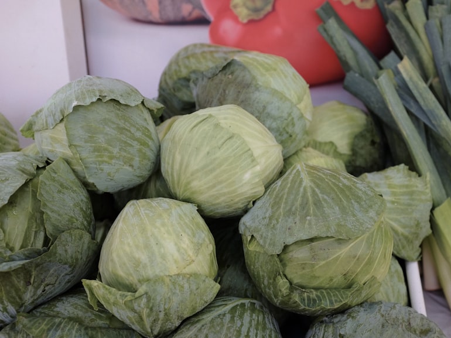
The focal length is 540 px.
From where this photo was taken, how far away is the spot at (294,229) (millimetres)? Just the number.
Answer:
623
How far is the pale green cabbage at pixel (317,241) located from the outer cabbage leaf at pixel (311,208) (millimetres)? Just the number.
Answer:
39
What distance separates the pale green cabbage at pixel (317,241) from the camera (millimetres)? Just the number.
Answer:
627
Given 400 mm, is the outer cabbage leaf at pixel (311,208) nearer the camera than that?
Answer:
No
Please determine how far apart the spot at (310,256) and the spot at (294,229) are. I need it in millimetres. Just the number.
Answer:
37
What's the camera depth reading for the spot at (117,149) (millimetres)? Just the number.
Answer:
668
